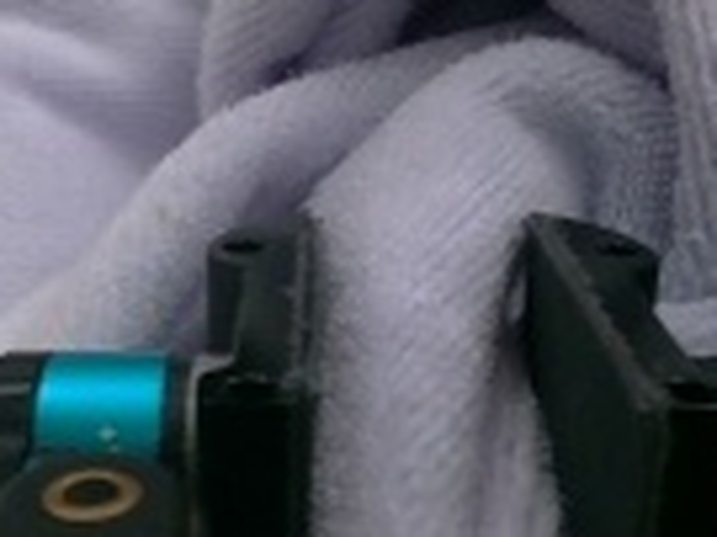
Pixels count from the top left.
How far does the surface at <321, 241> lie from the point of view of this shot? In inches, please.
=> around 4.1 in
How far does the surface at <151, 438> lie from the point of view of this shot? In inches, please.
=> around 3.2 in
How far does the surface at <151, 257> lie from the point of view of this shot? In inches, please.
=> around 4.4 in
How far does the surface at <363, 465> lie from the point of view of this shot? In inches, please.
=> around 3.6 in
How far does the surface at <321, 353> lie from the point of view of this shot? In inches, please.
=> around 3.7 in
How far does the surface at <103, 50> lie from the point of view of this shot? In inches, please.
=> around 6.8 in
